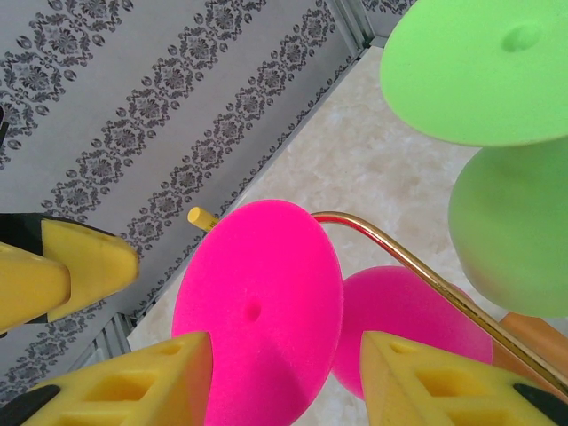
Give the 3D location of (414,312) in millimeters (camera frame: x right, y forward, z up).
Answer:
(62, 164, -45)

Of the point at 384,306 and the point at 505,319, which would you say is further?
the point at 505,319

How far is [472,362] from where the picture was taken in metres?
0.072

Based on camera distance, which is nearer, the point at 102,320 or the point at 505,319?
the point at 505,319

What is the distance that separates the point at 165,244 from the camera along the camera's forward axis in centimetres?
68.7

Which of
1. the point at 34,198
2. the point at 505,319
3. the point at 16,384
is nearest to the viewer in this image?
the point at 505,319

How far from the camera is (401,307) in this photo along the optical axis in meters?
0.164

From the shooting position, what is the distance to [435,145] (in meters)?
0.474

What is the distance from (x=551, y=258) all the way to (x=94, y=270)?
217 mm

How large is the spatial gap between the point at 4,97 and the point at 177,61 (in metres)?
0.227

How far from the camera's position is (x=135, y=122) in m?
0.536

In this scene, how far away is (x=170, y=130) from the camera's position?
0.575 meters

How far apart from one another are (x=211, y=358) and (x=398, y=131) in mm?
493

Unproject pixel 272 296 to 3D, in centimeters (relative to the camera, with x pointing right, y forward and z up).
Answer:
(-0.4, 11.0, -2.5)

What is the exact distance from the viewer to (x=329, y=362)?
91 millimetres

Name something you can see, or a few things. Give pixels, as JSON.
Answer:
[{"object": "pink glass", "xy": [257, 302]}, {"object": "green glass", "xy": [510, 222]}]

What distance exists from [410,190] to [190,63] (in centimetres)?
38.0

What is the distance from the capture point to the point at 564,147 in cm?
12.9
